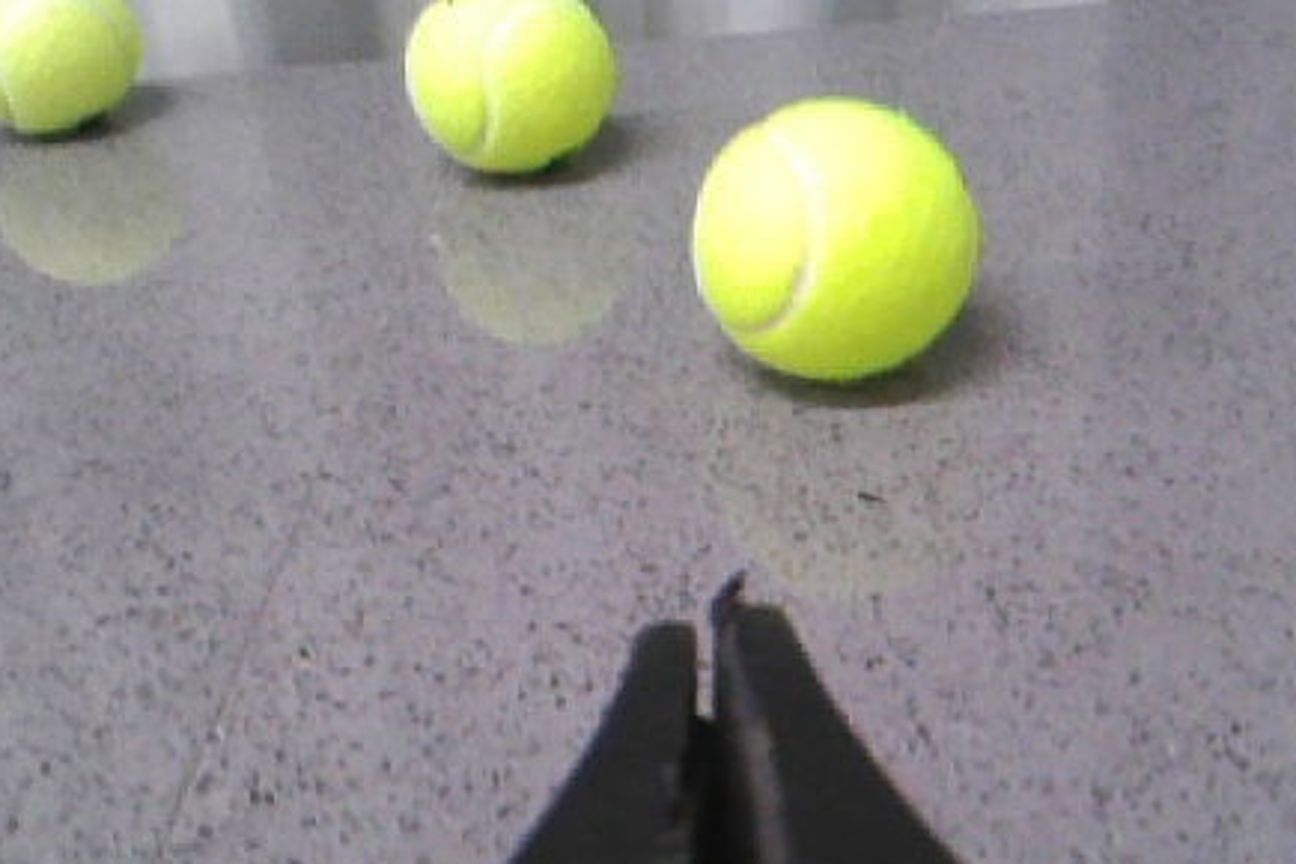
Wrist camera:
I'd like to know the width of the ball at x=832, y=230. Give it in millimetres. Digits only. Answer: 66
